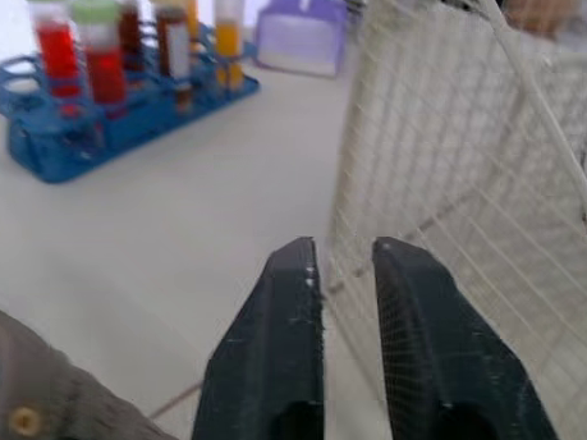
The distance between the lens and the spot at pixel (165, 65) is 42.1 cm.
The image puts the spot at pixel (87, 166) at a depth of 38.1 cm.
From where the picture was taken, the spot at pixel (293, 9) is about 52.5 cm away.
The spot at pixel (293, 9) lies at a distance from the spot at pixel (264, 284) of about 50.4 cm.
